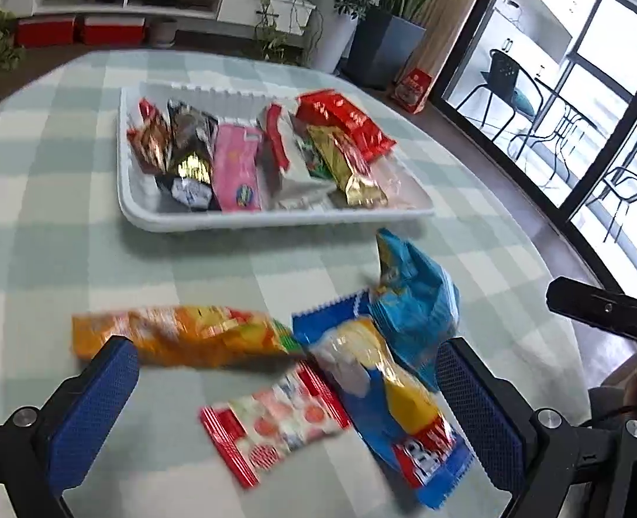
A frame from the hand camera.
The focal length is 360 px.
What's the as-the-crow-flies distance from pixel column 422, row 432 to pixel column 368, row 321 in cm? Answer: 7.6 cm
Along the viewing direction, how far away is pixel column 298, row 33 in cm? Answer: 195.1 cm
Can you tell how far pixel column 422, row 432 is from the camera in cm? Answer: 18.5 cm
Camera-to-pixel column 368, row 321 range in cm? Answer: 21.9 cm
